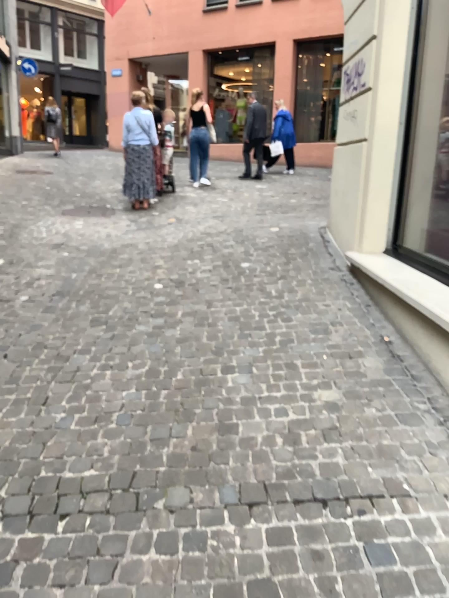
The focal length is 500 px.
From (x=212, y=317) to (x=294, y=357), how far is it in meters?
0.76

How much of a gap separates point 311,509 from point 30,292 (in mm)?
3013

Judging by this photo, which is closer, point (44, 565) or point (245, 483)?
point (44, 565)

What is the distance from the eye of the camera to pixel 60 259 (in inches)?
191

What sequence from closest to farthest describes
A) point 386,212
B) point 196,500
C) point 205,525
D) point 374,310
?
1. point 205,525
2. point 196,500
3. point 374,310
4. point 386,212

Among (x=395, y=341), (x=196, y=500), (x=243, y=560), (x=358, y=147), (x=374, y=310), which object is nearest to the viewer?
(x=243, y=560)

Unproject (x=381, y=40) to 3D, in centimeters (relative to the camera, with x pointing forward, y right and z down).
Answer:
(380, 119, -191)

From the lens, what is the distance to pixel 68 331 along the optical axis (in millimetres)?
3299

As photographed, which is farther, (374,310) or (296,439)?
(374,310)

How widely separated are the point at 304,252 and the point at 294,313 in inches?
56.5

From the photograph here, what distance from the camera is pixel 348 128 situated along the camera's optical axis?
4.39 m

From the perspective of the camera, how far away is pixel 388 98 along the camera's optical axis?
381 centimetres

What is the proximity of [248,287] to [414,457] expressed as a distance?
2108 millimetres

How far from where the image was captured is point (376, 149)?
393cm

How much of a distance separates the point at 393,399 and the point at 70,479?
1.51 metres

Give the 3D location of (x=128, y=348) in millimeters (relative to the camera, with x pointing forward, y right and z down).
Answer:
(3043, -576, 338)

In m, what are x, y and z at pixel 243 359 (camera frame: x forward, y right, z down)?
(2.84, 0.11, 0.38)

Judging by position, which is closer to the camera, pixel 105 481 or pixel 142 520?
pixel 142 520

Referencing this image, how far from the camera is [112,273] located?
14.6ft

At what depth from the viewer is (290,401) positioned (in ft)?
7.99

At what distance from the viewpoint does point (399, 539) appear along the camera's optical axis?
165cm

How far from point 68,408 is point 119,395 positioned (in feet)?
0.84

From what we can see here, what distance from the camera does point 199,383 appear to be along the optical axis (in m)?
2.62
